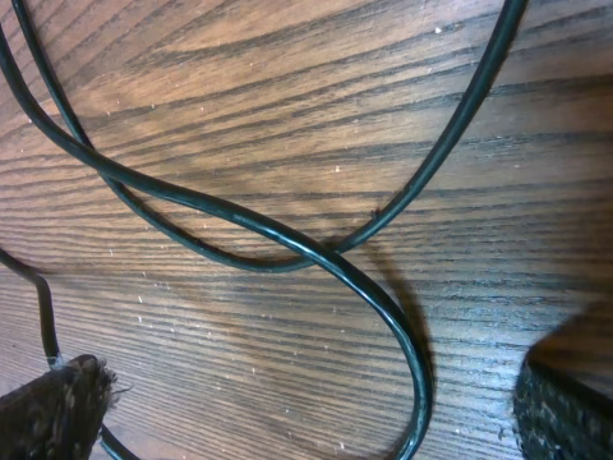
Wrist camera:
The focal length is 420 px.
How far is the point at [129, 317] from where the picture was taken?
around 18.4 cm

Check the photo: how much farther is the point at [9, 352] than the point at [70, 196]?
around 10.8 cm

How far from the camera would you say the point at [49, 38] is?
around 15.1 cm

